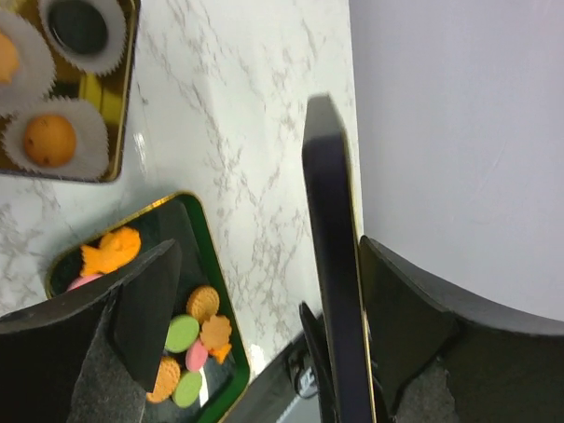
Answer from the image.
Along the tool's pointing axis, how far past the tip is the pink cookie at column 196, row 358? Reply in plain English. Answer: To be level with the pink cookie at column 196, row 358, the gripper must still advance 5.3 centimetres.
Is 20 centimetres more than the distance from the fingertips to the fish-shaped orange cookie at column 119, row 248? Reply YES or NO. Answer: NO
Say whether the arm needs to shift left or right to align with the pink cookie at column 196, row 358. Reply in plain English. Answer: Horizontally, the pink cookie at column 196, row 358 is offset from the gripper to the left.
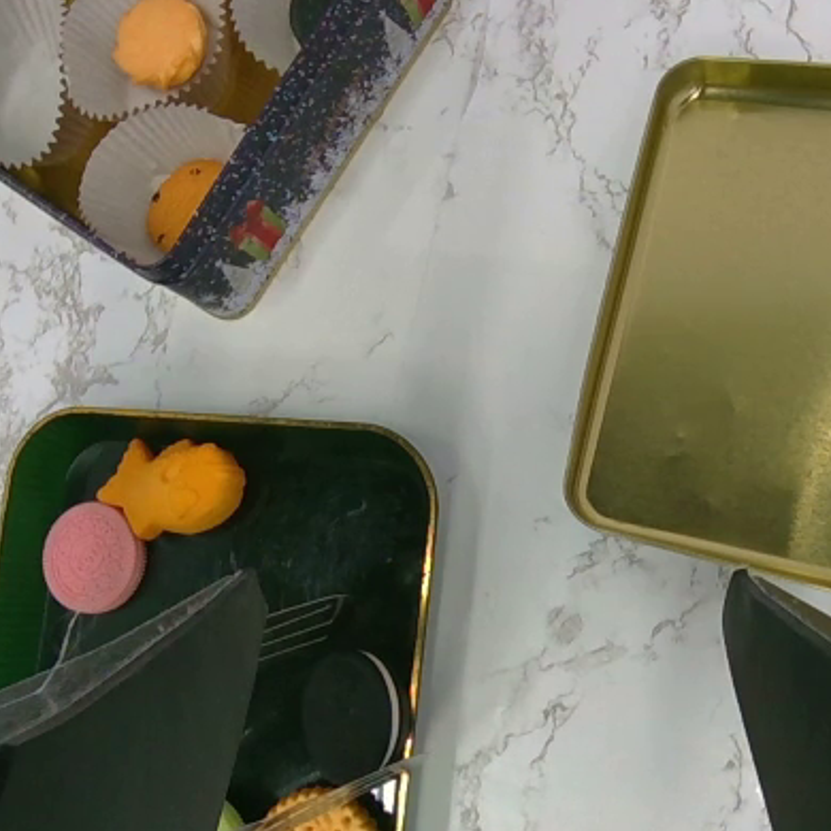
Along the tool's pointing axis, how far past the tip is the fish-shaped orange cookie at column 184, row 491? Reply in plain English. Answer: To be level with the fish-shaped orange cookie at column 184, row 491, the gripper must still advance 12.0 centimetres.
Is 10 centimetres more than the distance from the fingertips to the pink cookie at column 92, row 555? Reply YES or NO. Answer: NO
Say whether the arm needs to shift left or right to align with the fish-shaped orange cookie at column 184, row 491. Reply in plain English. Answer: Horizontally, the fish-shaped orange cookie at column 184, row 491 is offset from the gripper to the left.
